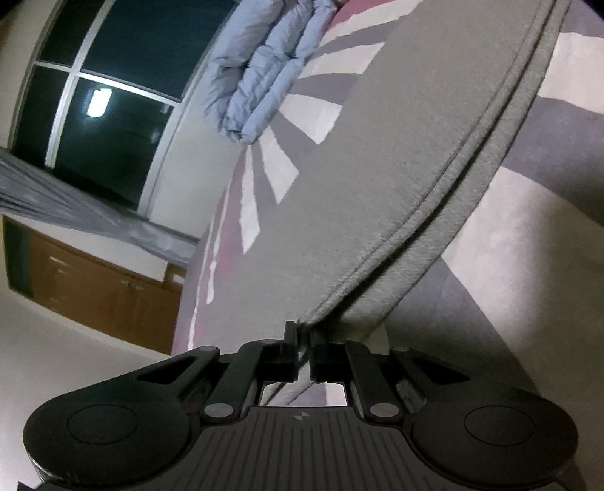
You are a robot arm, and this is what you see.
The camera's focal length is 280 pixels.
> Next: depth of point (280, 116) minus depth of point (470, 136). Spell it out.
fifty centimetres
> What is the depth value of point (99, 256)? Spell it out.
one hundred seventy-three centimetres
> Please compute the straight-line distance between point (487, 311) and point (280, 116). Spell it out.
sixty-five centimetres
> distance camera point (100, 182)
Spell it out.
one hundred fifty-five centimetres
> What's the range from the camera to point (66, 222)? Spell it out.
one hundred forty-three centimetres
